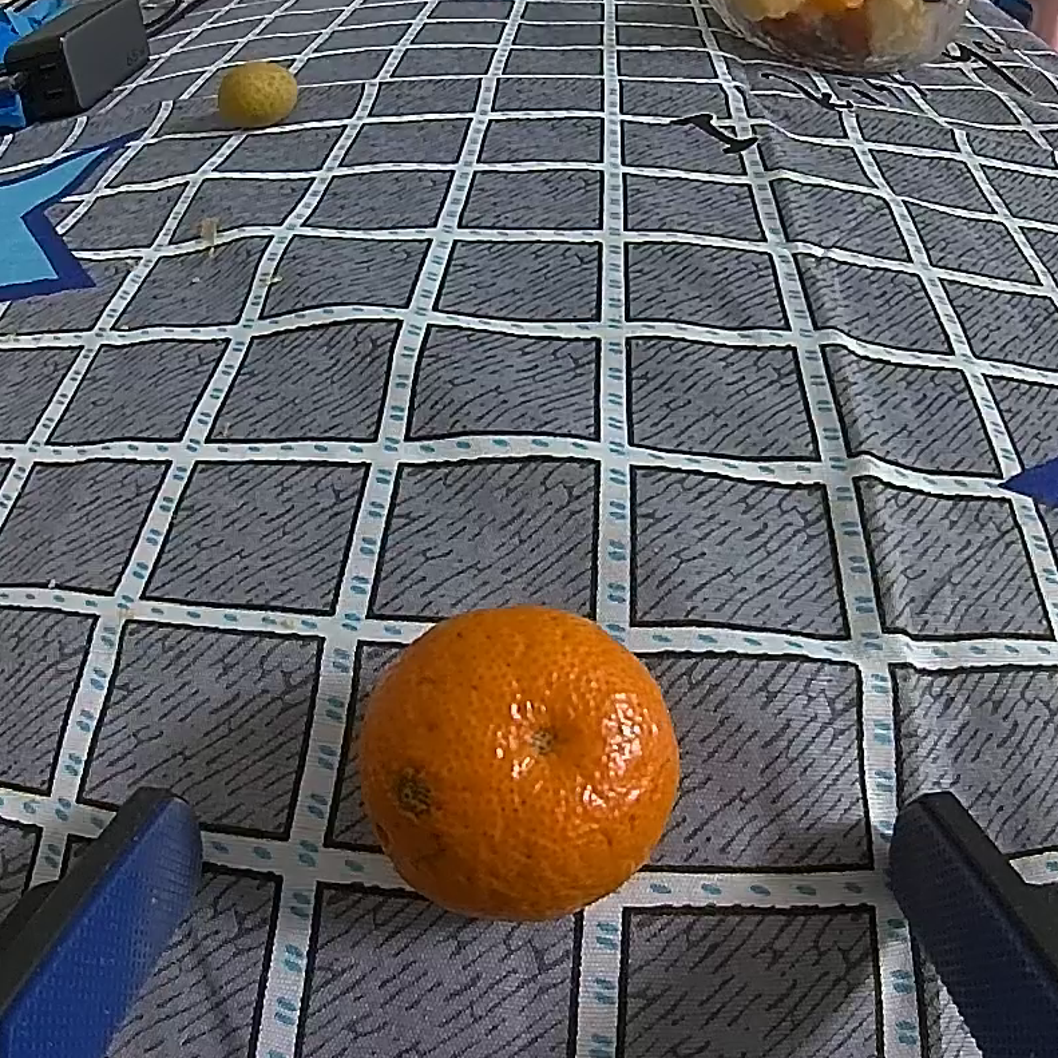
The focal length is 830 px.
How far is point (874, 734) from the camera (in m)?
0.12
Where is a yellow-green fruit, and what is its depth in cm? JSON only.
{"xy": [253, 88], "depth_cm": 23.4}
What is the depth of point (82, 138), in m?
0.26
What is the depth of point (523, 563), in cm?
13.8
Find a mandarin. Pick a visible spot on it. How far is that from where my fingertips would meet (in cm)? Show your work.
Where the fingertips would meet: at (545, 785), depth ≈ 12.9 cm
Mandarin: at (520, 759), depth ≈ 8.8 cm
Forward = object depth − fingertip depth = 8.8 − 12.9 = -4.1 cm
Right of the fingertips ≈ -0.3 cm
Down from the fingertips ≈ -1.5 cm
Distance = √(forward² + right² + down²) = √((-4.1)² + (-0.3)² + (-1.5)²) = 4.4 cm
